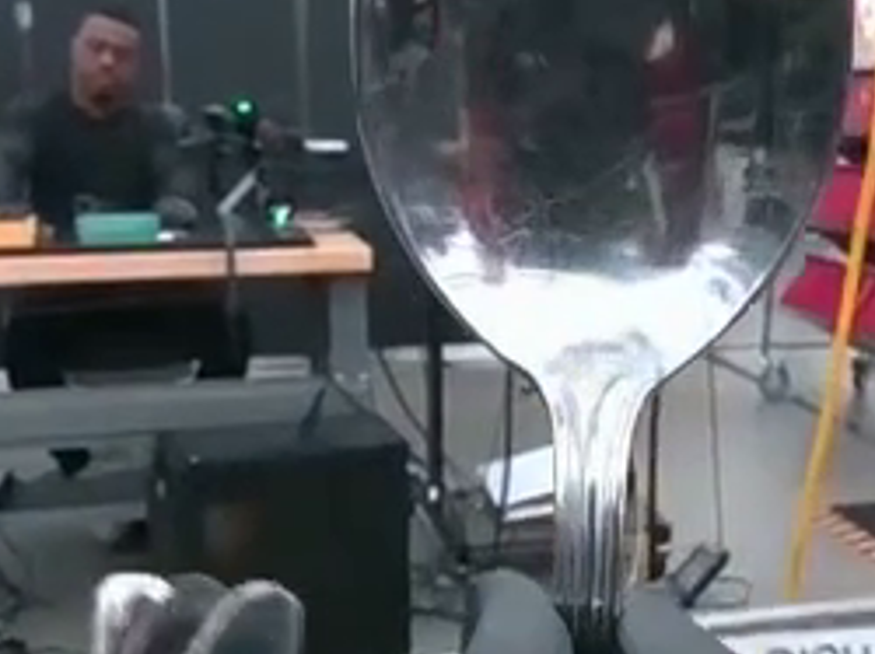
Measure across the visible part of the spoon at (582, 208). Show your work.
Physical span ≈ 3.8 cm
Endpoints: (383, 208), (810, 208)
Apparent span = 810 - 383 = 427 px
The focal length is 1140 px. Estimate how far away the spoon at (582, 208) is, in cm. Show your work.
Distance = focal length × physical span / apparent span = 1140 × 3.8 / 427 = 10.1 cm
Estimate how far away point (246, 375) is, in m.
2.44
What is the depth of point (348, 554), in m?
2.24
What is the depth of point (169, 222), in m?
2.40
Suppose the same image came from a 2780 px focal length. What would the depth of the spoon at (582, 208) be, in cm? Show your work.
Distance = focal length × physical span / apparent span = 2780 × 3.8 / 427 = 24.7 cm
